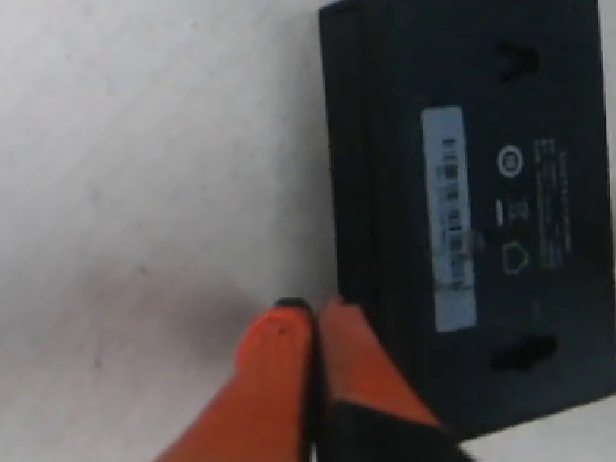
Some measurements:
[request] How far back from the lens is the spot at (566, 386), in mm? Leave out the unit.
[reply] 143
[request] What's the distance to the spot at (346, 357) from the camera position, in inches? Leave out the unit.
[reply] 3.8
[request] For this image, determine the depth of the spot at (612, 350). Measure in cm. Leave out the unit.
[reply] 14.8
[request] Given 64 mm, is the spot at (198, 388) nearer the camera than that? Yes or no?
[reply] No.
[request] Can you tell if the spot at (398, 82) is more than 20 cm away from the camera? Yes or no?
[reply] No.
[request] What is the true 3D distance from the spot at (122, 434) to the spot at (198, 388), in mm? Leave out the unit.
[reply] 14
